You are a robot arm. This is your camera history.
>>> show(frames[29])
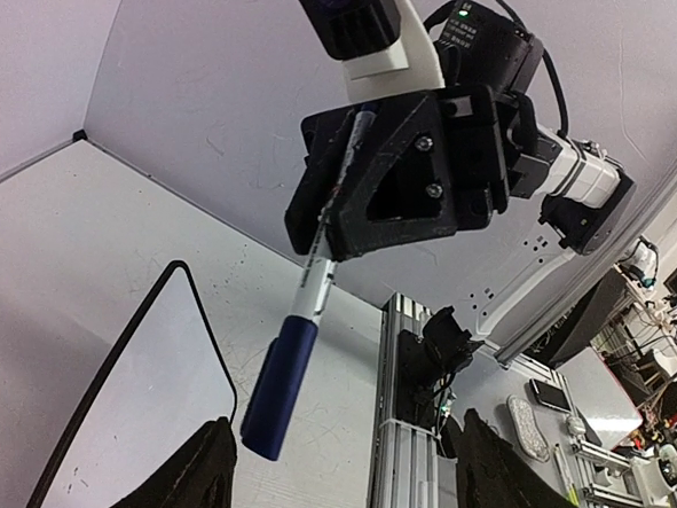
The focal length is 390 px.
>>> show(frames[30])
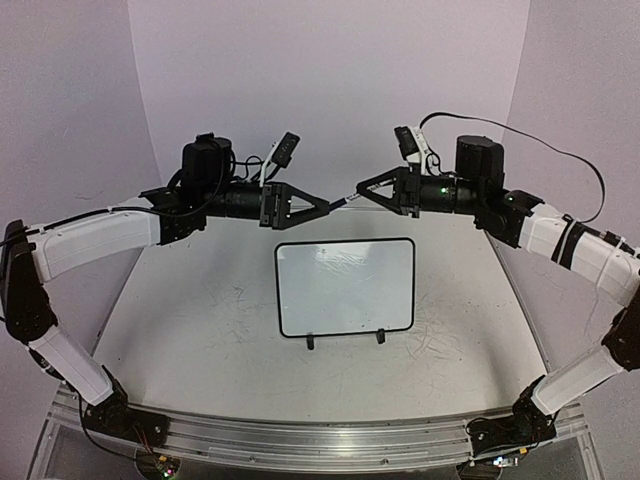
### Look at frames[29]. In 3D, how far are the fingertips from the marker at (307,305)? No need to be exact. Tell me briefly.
About 4 cm from the marker at (307,305).

